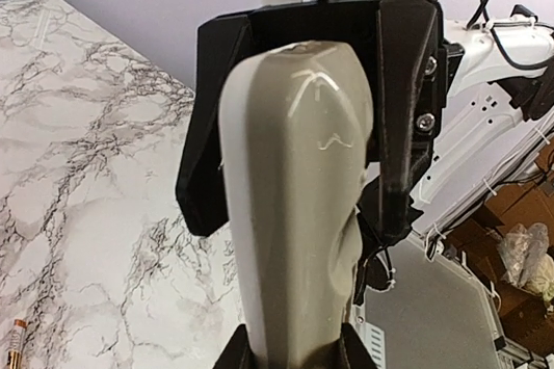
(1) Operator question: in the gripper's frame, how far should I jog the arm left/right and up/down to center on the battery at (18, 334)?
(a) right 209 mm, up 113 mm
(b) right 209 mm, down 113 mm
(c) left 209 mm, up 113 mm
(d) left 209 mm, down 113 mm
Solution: (d)
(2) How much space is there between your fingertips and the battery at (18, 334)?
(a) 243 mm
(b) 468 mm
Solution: (a)
